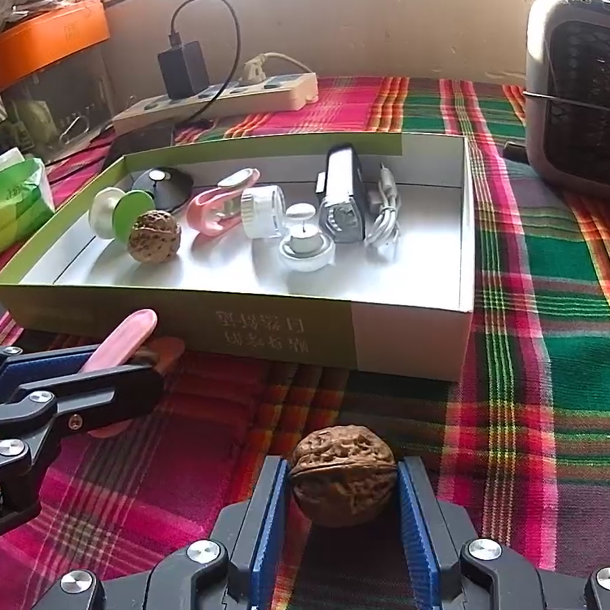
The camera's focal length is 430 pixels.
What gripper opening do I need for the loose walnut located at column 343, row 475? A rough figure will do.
3 cm.

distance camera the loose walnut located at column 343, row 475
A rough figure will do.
11 cm.

